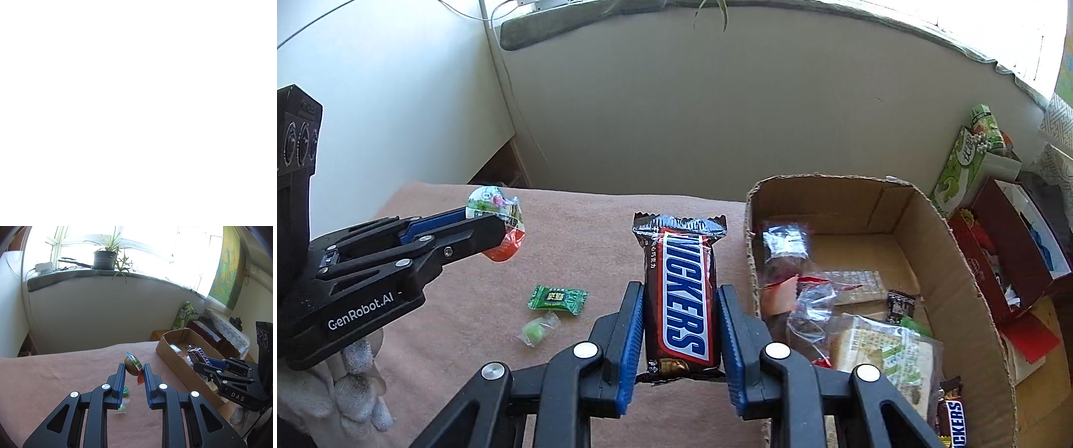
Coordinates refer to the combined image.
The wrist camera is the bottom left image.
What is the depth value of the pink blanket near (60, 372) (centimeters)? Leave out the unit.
19.1
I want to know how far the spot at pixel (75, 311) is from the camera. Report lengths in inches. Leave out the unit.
20.3
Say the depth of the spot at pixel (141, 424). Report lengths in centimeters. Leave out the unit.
15.0
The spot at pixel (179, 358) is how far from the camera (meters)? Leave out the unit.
0.228
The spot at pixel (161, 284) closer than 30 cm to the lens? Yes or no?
No
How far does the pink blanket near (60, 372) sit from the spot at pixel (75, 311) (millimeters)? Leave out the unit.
434
